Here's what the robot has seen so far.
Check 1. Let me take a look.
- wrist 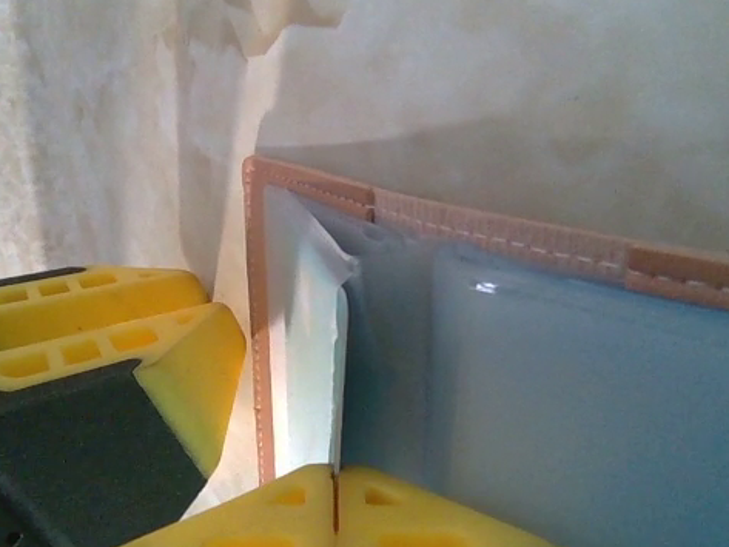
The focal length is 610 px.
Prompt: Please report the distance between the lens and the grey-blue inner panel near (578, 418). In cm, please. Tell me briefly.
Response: 9.0 cm.

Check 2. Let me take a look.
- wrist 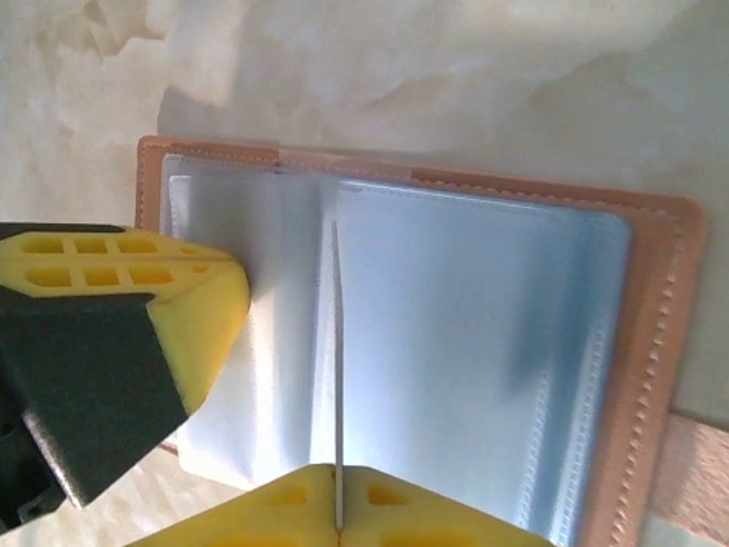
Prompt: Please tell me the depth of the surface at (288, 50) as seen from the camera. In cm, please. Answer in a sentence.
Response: I'd estimate 15.7 cm.

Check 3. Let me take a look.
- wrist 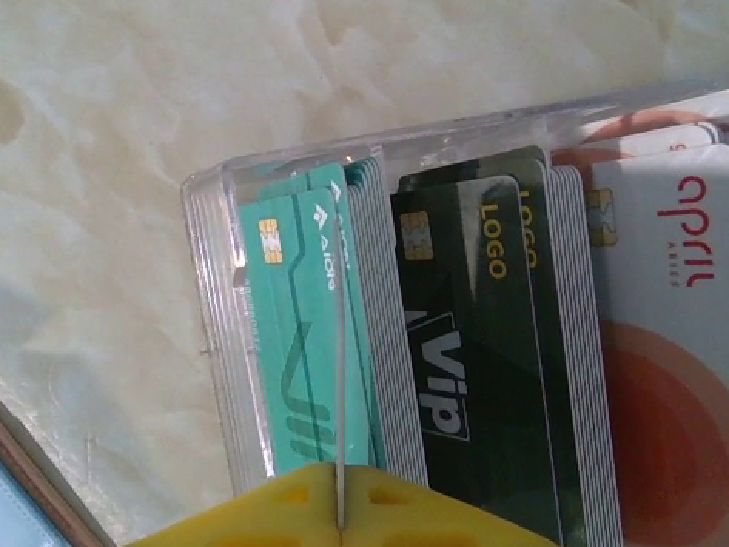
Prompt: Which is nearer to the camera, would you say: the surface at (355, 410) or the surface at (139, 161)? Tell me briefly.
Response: the surface at (355, 410)

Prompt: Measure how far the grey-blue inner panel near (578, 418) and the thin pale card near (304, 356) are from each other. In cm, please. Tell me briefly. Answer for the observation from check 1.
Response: ~6.6 cm

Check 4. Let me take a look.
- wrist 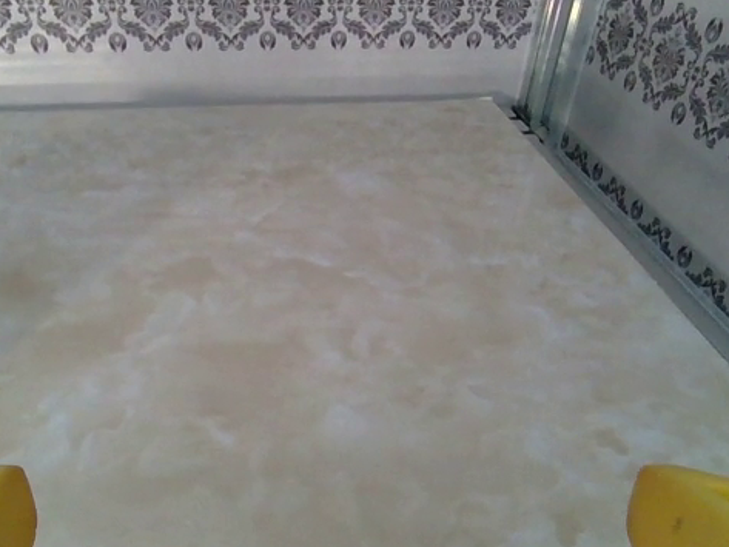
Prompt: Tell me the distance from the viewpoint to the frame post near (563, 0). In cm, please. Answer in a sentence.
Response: I'd say 50.9 cm.

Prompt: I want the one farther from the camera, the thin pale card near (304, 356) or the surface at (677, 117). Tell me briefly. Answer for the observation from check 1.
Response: Probably the thin pale card near (304, 356).

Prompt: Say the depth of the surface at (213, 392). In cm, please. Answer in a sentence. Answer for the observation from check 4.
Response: I'd estimate 25.5 cm.

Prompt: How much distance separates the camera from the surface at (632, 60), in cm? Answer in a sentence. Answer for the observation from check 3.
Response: It's 18.3 cm away.

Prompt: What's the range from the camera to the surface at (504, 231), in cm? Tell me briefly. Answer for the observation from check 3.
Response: About 12.2 cm from the camera.

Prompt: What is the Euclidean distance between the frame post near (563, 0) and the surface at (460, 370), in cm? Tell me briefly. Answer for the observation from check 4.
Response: Roughly 37.7 cm.

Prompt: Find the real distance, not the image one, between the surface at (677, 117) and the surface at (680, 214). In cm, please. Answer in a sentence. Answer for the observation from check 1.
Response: The distance is about 1.2 cm.

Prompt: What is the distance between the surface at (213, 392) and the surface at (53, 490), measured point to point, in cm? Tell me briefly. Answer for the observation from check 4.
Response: Roughly 7.0 cm in a straight line.

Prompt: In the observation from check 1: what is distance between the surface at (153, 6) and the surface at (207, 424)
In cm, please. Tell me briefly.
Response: Somewhere around 12.0 cm.

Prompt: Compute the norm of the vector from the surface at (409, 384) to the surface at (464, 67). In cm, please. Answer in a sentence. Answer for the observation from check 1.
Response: I get 5.9 cm.

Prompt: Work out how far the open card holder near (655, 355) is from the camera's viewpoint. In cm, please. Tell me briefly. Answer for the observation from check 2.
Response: 11.7 cm.

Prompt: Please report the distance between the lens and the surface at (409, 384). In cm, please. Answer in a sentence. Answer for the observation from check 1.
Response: It's 11.8 cm away.

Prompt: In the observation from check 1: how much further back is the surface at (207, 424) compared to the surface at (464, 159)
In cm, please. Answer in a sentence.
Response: The gap is 4.1 cm.

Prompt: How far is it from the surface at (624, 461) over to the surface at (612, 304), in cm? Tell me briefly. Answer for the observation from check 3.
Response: About 3.3 cm.

